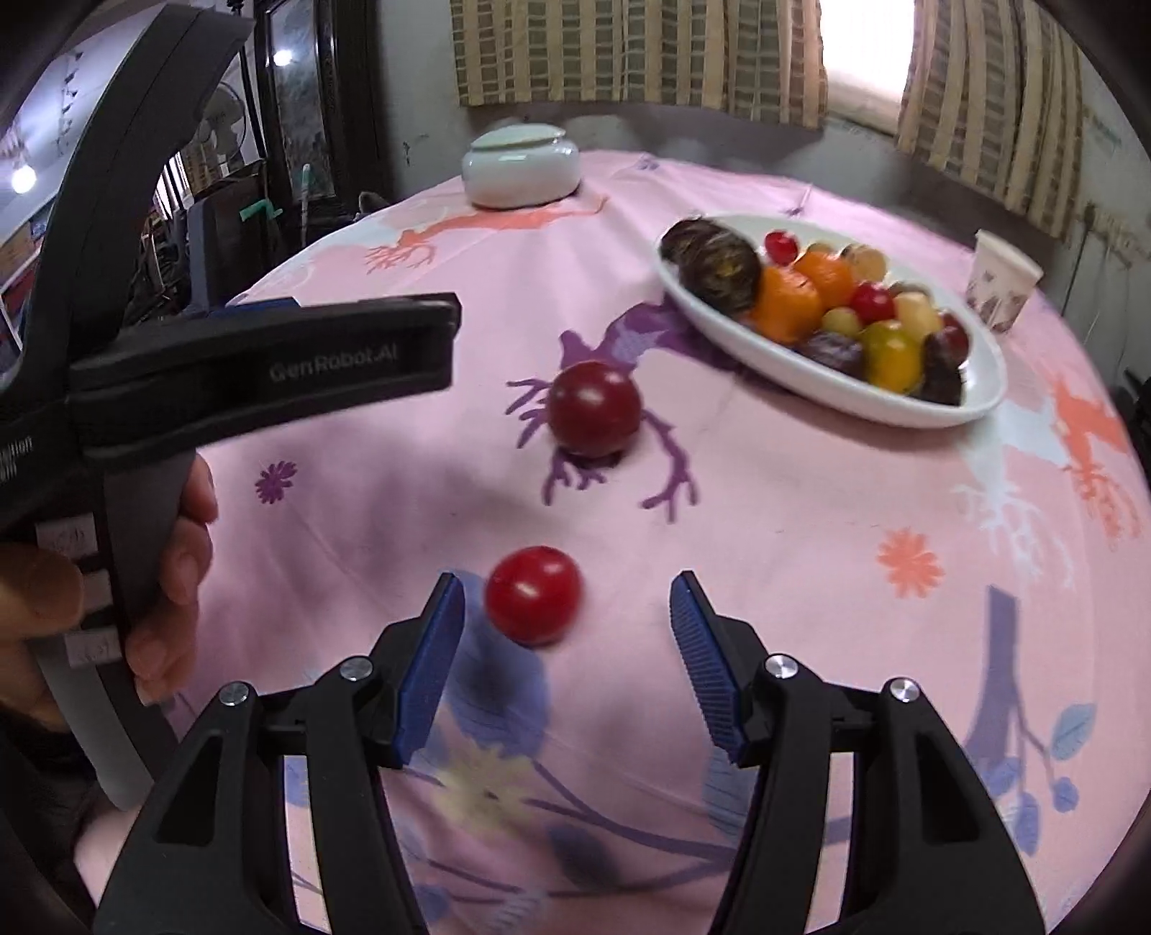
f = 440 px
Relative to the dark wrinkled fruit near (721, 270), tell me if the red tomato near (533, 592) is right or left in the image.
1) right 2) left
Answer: 2
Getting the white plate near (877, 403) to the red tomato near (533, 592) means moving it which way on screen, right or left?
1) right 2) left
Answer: 2
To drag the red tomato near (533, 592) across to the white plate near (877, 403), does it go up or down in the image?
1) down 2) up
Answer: 2
